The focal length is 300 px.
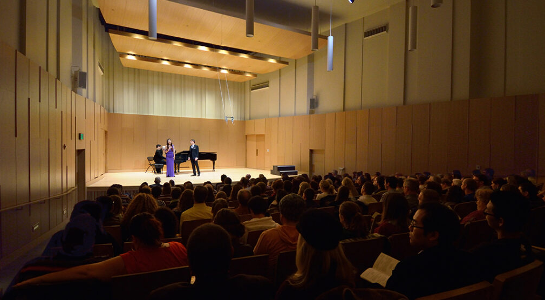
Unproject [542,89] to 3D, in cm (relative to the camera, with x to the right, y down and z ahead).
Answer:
(687, -155, 761)

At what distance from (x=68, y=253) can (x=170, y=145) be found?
10.6m

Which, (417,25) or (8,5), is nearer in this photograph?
(8,5)

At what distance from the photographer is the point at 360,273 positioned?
2339mm

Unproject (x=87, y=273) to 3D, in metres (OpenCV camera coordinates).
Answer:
(-0.93, 0.62, 1.51)

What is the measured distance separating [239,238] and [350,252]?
2.81 ft

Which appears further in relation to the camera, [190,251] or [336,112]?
[336,112]

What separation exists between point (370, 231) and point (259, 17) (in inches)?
414

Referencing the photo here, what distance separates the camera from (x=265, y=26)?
30.5 feet

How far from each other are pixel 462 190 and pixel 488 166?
5.07 meters

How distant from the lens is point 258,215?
3.02 meters

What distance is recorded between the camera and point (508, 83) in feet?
26.7

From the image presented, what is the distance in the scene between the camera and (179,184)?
386 inches

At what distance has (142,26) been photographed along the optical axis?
9.21 meters

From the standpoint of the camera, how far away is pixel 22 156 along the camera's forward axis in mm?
4499

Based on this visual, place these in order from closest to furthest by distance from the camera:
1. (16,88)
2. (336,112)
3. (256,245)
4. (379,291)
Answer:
1. (379,291)
2. (256,245)
3. (16,88)
4. (336,112)

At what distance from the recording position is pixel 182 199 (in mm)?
3835

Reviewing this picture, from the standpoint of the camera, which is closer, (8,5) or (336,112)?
(8,5)

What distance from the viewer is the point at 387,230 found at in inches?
100

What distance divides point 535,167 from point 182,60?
1219cm

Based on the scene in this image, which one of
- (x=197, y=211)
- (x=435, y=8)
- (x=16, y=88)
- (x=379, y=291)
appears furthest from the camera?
(x=435, y=8)

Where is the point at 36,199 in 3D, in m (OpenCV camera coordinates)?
(-3.78, 0.80, 4.82)

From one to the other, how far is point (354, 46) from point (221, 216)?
11349 millimetres
